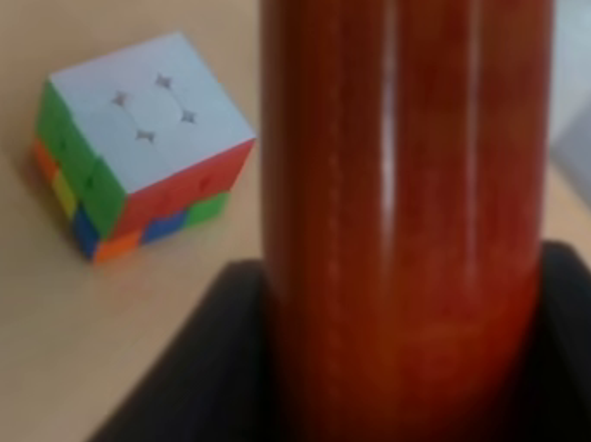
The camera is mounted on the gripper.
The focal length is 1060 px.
Q1. 0.1 m: is the multicoloured puzzle cube wider than that? Yes or no?
A1. no

Q2. What distance separates the multicoloured puzzle cube from the camera? [m] Digits only.
A2. 0.378

